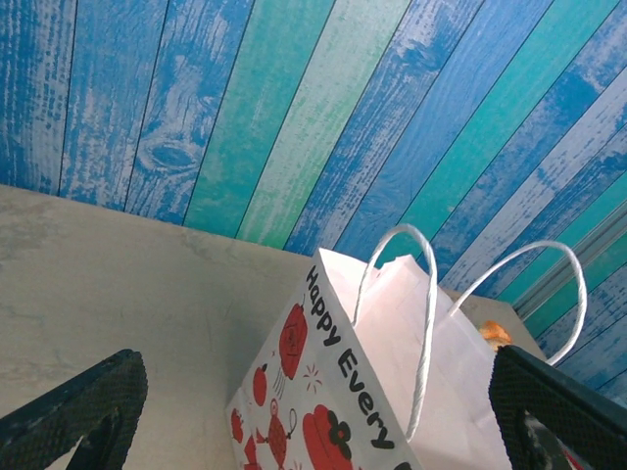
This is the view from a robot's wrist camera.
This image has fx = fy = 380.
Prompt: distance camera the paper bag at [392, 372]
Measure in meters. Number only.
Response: 0.365

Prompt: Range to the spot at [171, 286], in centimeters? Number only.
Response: 54.3

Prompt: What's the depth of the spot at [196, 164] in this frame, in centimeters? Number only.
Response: 60.3

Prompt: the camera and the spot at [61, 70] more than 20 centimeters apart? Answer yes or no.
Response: Yes.

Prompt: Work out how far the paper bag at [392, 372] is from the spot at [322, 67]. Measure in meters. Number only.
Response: 0.416

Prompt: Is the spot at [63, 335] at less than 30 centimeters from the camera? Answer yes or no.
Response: No.

